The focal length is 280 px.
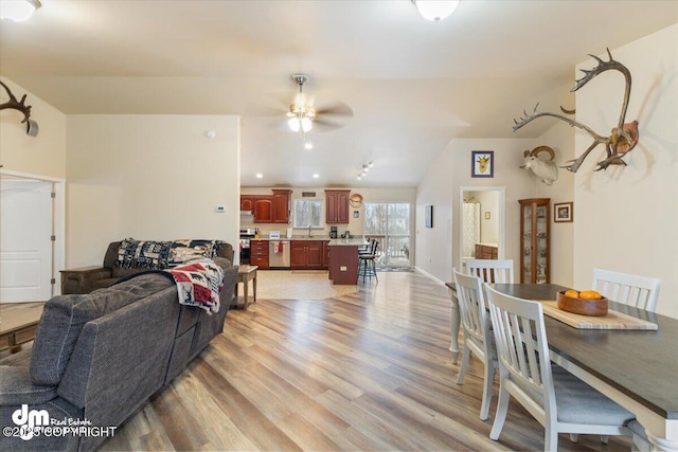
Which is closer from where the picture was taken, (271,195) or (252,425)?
(252,425)

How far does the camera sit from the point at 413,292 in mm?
5211

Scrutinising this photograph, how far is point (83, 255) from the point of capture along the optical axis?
452cm

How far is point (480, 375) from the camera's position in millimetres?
2373

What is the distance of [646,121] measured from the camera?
8.62 ft

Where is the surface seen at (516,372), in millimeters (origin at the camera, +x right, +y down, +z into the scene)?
(919, 757, 1463)

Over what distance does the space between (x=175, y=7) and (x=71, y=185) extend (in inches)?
153

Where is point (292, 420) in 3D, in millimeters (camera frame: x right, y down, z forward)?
(-299, 1266, 1834)

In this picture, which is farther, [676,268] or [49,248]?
[49,248]

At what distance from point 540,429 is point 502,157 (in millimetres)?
4643

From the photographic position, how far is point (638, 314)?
5.56 ft

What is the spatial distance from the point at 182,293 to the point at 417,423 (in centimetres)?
176

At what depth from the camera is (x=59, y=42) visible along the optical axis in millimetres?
2764

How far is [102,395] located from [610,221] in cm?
439

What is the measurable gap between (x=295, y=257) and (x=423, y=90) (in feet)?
17.3

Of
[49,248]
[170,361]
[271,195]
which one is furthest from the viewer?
[271,195]

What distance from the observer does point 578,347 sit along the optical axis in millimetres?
1281

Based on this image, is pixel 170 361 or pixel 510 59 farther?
pixel 510 59

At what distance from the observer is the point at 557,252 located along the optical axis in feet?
15.5

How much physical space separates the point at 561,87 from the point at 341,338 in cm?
430

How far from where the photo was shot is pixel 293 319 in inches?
148

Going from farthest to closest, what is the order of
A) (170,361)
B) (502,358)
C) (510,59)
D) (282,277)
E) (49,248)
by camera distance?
(282,277) > (49,248) > (510,59) > (170,361) > (502,358)

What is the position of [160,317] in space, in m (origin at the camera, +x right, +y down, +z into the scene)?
(-1.12, 0.57, 1.77)
